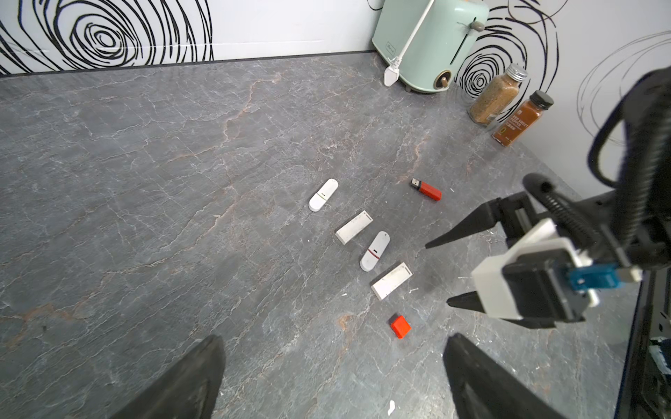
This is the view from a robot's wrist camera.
To be level with the red usb drive, the gripper must still advance 11 inches.
Measured from the fingertips, the small red cap at pixel 399,326 is 7 inches away.
